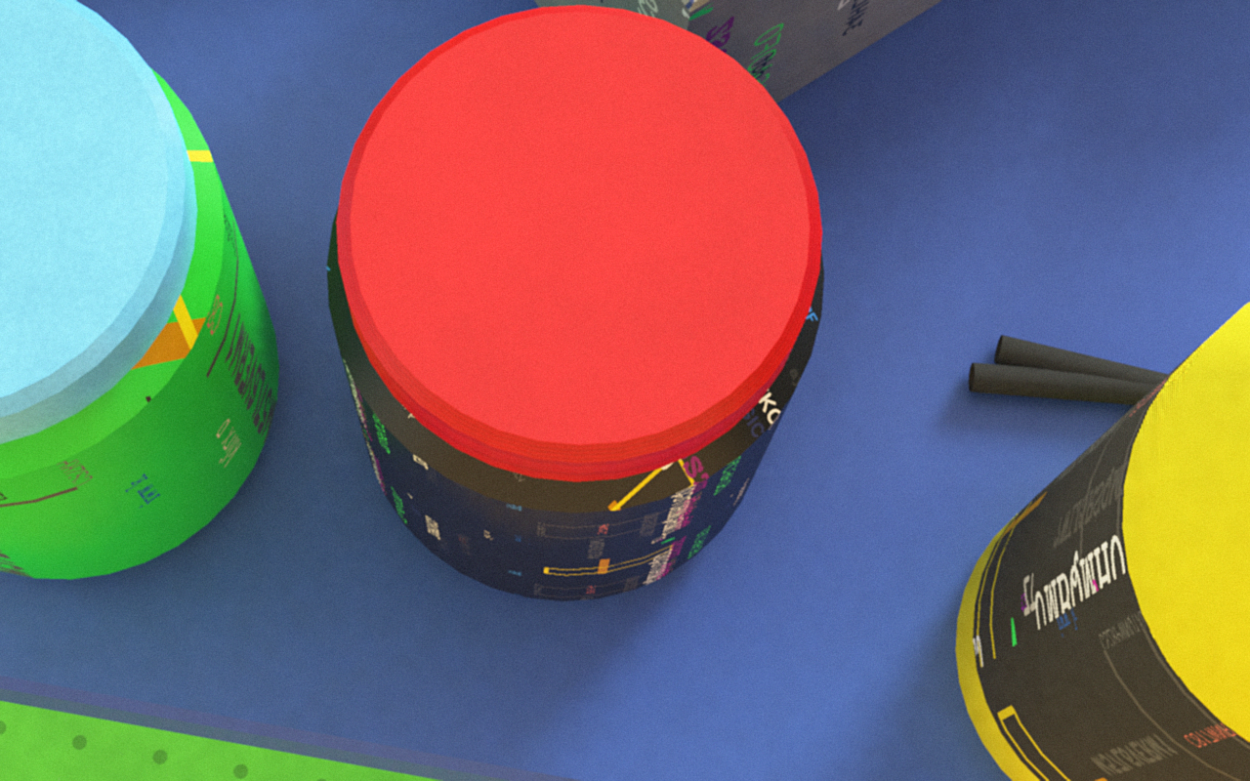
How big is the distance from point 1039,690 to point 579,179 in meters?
0.108

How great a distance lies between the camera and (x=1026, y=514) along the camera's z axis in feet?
1.113

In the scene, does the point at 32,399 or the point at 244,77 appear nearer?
the point at 32,399

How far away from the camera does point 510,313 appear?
0.917 ft

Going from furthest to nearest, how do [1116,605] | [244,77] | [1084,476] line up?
[244,77]
[1084,476]
[1116,605]

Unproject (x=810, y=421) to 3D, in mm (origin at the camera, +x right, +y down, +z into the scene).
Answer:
(34, 6, 380)

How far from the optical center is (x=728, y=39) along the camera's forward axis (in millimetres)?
346

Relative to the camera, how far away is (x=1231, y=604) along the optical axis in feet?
0.798

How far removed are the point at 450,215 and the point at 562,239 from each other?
0.015 m

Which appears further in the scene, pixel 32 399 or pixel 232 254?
pixel 232 254

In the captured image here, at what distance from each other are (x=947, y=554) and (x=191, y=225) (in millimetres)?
154

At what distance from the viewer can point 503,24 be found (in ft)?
0.955

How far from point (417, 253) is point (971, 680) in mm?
136

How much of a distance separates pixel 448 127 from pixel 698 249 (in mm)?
38

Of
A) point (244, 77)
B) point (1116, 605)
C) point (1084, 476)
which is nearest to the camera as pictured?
point (1116, 605)

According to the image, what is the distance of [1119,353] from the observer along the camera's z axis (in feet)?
1.268

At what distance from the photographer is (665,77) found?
0.952 feet

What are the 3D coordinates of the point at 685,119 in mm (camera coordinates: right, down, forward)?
(8, -38, 288)

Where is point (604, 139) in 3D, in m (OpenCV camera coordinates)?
(-0.003, -0.035, 0.287)

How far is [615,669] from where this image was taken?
1.201 ft

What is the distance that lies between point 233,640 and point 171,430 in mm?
65

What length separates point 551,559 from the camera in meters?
0.327

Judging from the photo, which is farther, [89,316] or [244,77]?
[244,77]
